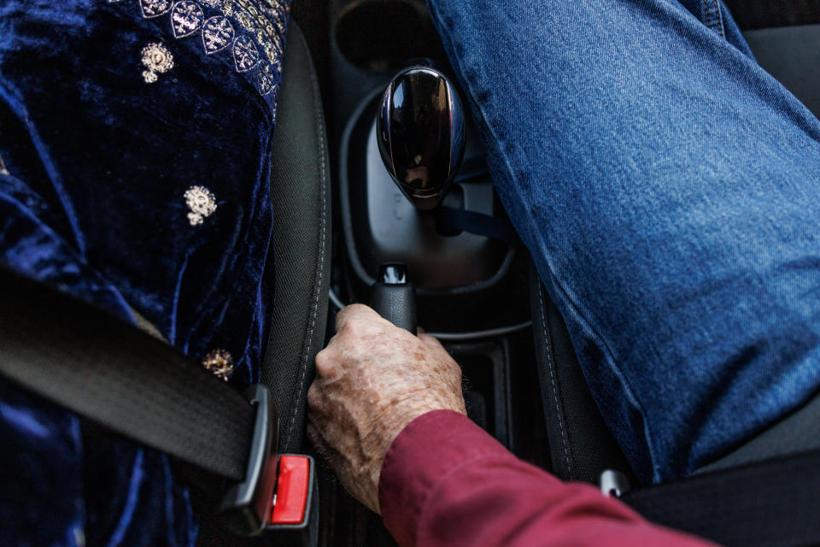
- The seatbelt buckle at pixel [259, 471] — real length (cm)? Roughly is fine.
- 8 cm.
